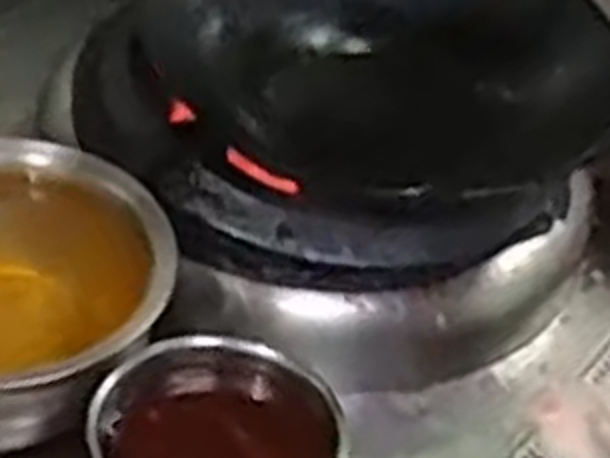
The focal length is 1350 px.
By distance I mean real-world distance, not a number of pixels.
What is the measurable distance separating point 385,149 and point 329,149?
0.053 meters

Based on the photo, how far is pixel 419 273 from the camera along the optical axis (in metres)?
1.117

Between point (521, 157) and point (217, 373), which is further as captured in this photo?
point (521, 157)

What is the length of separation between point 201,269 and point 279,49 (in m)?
0.234

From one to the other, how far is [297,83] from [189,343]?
37.6 centimetres

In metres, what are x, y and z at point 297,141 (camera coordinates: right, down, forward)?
(-0.008, -0.082, 1.264)

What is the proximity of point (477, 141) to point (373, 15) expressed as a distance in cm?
15.1

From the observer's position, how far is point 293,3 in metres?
1.261

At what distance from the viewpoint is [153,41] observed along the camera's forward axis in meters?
1.244

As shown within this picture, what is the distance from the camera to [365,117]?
4.091ft

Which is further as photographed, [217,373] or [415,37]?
[415,37]

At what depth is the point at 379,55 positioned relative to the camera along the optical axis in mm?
1221

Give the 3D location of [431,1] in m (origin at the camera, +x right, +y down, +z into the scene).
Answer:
(0.115, -0.209, 1.249)

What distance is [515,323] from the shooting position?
50.12 inches

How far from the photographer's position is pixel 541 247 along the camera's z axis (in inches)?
47.94

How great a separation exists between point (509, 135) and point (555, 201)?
0.264 ft

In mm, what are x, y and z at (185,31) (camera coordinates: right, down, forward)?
(-111, -184, 1248)

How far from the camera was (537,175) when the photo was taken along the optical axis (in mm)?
1222

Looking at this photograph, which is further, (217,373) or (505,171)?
(505,171)

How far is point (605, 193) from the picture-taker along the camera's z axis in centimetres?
142.1

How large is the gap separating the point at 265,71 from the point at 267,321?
246 mm
